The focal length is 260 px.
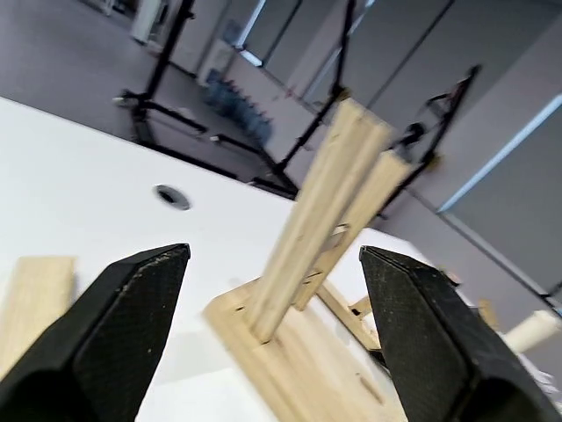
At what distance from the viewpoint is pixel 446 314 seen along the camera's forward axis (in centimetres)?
6.1

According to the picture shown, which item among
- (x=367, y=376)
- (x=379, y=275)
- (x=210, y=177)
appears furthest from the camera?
(x=210, y=177)

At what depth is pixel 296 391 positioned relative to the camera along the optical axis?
0.242 metres

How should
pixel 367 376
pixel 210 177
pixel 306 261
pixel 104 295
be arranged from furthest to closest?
1. pixel 210 177
2. pixel 367 376
3. pixel 306 261
4. pixel 104 295

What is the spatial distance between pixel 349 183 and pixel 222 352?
19.3 centimetres

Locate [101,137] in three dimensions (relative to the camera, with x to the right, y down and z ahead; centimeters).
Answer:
(-27.5, -14.2, 41.0)

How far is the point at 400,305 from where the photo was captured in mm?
75

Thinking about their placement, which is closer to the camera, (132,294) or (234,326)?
(132,294)

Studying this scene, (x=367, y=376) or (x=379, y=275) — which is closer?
(x=379, y=275)

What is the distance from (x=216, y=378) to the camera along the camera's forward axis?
0.755 ft

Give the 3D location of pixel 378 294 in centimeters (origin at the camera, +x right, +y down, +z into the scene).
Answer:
(3.3, 2.2, 9.1)

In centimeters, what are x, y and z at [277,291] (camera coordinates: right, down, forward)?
(-0.3, 5.4, 23.3)

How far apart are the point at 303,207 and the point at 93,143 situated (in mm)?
361

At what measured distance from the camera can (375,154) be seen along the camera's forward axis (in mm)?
163

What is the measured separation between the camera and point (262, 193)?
652 millimetres

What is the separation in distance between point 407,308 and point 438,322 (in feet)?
0.037

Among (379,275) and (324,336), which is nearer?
(379,275)

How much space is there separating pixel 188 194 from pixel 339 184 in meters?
0.327

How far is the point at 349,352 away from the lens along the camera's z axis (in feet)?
1.167

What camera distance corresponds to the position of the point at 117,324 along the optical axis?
0.197ft

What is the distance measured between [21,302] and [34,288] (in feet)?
0.043

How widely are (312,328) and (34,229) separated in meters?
0.307

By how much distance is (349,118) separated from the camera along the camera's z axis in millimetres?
165
